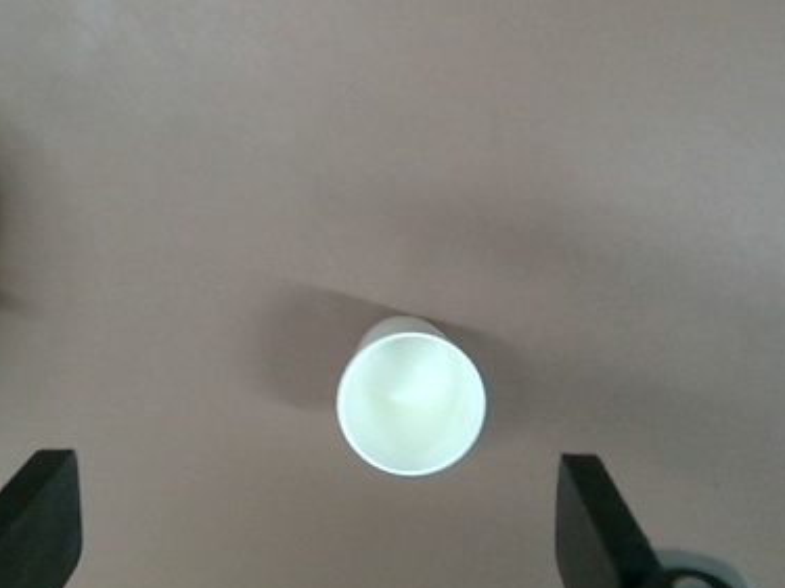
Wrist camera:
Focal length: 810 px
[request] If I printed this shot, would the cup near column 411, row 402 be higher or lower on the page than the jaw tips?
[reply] higher
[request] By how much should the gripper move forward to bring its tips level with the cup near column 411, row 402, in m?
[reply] ~0.264 m
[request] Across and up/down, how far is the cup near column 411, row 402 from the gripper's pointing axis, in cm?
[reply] 3.3 cm right and 7.4 cm down
